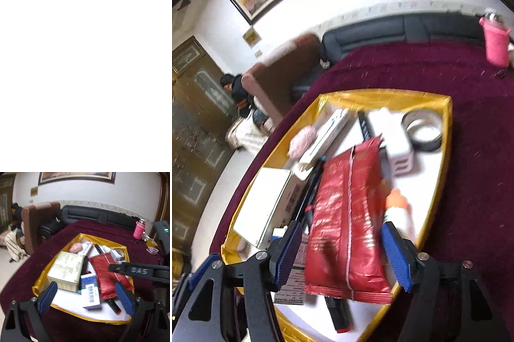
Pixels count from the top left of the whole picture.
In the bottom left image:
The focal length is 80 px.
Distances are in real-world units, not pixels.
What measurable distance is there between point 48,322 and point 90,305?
9.9cm

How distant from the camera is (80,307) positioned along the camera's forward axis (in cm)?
15.7

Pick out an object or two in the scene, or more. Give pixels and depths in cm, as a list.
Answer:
- pale green carton (66, 271): 18.2 cm
- gold-rimmed tray (41, 276): 16.4 cm

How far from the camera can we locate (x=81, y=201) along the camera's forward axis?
1.476 m

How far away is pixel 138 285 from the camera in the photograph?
22.0 cm

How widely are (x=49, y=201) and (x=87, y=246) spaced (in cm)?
205.6

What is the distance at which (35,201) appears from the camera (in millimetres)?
1534

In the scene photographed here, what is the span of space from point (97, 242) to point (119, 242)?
175 millimetres

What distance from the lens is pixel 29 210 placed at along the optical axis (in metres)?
0.819

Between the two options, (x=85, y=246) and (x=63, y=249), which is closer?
(x=63, y=249)

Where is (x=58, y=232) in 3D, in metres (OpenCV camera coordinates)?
(-0.161, -0.148, 0.454)

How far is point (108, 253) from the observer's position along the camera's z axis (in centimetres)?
27.1

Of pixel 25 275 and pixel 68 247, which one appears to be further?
pixel 68 247

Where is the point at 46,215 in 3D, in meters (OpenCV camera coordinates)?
(-0.720, -0.778, 1.230)

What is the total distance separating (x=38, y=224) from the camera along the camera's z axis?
113.1cm

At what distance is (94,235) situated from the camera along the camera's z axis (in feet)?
1.562

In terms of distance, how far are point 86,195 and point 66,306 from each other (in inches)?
74.73

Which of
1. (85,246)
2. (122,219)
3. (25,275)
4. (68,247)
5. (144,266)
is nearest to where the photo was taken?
(144,266)
